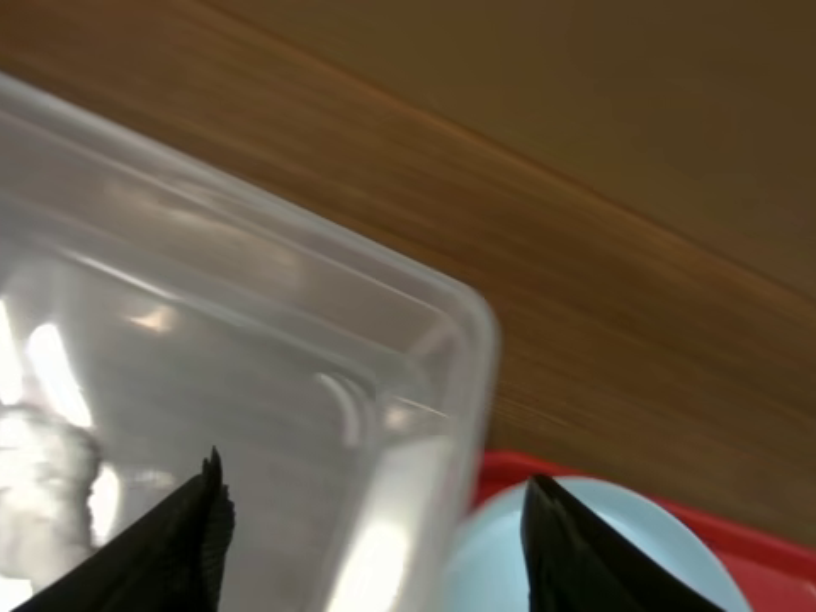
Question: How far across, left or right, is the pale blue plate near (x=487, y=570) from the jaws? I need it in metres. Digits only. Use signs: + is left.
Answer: -0.053

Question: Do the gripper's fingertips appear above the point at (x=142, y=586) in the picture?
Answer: yes

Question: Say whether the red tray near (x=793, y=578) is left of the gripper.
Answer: no

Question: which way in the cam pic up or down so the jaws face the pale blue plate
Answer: down

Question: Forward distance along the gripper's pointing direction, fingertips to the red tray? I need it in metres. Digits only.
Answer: 0.133

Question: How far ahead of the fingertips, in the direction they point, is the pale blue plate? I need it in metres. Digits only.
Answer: 0.107

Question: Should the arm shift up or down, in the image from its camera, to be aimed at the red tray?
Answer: down

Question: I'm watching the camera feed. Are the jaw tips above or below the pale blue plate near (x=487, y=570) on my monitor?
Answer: above

